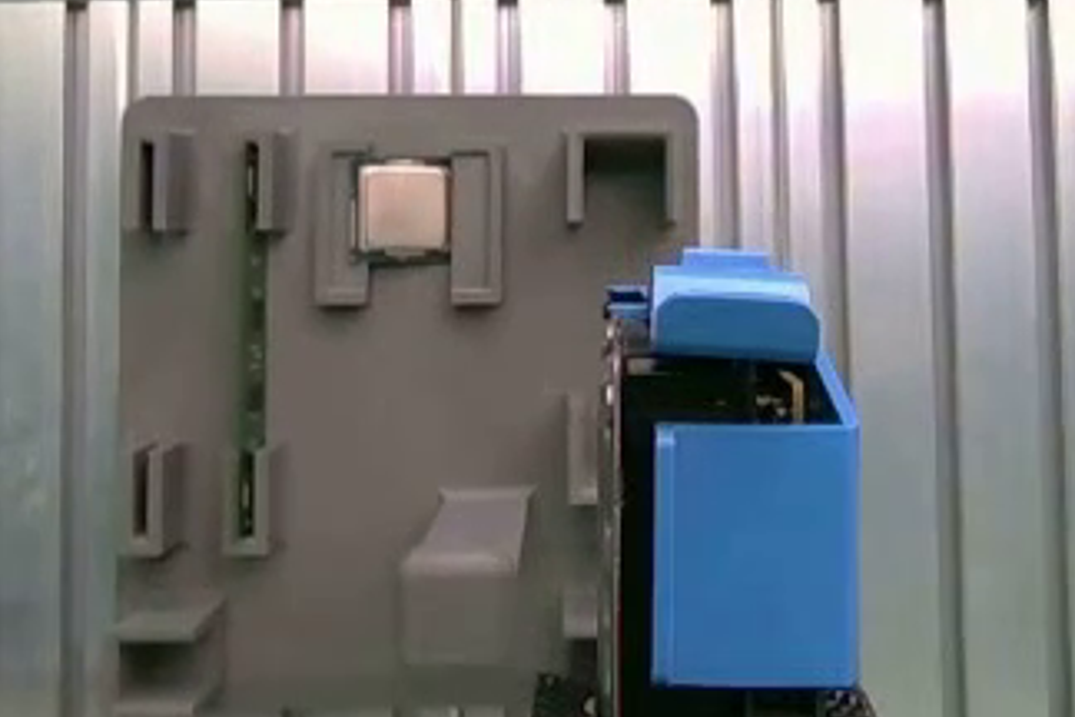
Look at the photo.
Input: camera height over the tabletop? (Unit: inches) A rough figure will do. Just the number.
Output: 19
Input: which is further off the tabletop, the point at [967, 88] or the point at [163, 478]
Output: point at [163, 478]
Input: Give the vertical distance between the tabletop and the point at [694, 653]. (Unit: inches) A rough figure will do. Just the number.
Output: 14
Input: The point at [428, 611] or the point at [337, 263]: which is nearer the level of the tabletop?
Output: point at [337, 263]
